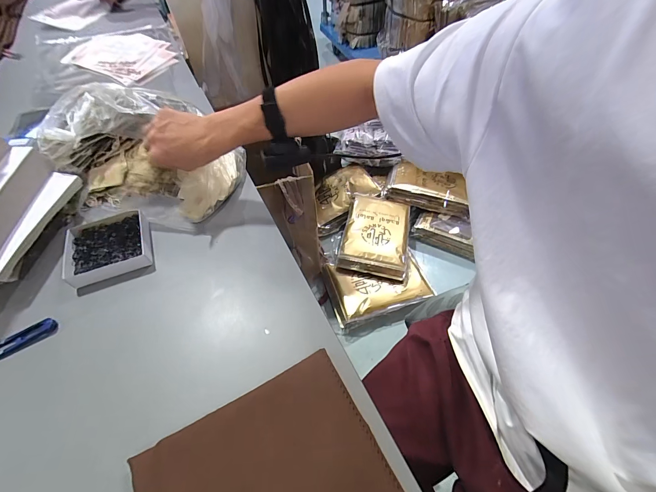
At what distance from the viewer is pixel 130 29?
37.20 inches

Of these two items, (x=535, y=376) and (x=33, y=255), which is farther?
(x=33, y=255)

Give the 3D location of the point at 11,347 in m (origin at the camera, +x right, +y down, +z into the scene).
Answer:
(-0.393, 0.126, 0.385)

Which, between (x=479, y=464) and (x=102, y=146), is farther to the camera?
(x=102, y=146)

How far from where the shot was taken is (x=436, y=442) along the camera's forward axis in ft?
1.30

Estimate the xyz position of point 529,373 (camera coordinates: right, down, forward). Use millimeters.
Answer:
(196, 124, 302)

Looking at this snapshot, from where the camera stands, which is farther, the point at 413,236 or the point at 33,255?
the point at 413,236

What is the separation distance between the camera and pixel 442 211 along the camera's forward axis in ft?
4.22

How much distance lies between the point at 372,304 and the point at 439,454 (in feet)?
2.22

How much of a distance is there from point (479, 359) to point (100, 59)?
112.4cm

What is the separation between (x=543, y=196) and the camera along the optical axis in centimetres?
24.2

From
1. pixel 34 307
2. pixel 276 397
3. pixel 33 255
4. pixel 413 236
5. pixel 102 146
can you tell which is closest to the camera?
pixel 276 397

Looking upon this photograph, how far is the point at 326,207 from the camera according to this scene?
4.292 ft

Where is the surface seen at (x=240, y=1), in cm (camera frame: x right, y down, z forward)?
(-23.1, -64.3, 81.7)

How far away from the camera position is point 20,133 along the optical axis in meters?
0.62

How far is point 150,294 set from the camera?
1.422ft

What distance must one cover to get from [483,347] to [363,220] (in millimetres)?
847

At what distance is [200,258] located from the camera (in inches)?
18.37

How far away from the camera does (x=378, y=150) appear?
4.491 ft

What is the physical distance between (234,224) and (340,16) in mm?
2033

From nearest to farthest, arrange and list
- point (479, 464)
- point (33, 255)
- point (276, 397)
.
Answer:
point (276, 397) → point (479, 464) → point (33, 255)

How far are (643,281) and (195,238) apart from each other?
50.7 centimetres

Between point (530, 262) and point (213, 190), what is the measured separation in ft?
1.50
